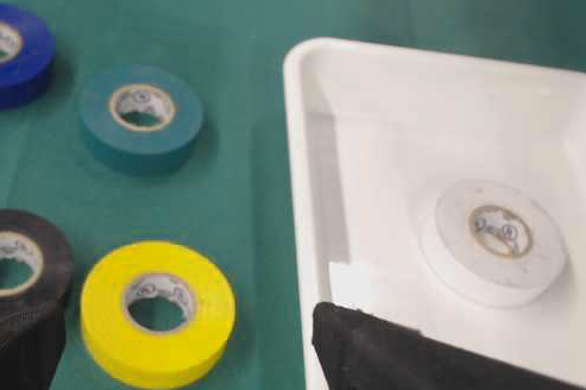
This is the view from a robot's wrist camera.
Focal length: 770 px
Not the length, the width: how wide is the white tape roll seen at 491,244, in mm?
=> 73 mm
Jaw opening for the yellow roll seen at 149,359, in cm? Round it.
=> 7 cm
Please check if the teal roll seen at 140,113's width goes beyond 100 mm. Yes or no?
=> No
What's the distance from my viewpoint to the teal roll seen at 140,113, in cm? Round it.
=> 46 cm
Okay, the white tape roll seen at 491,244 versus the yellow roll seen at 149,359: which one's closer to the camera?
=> The yellow roll
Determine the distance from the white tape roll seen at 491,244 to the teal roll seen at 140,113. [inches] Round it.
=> 8 in
